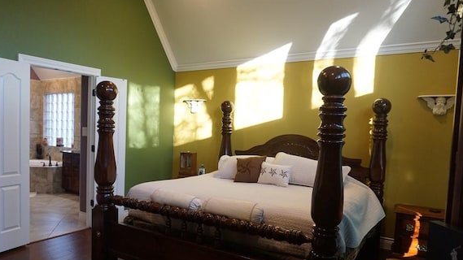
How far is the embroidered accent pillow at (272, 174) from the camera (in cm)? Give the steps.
Edge pixels: (260, 172), (289, 177)
Real size ≈ 32.4 cm
Size in the image = sqrt((289 - 260)^2 + (177 - 172)^2) = 29 px
Focal length ≈ 320 px
Depth = focal length * real size / size in the image = 320 * 32.4 / 29 = 357.5 cm
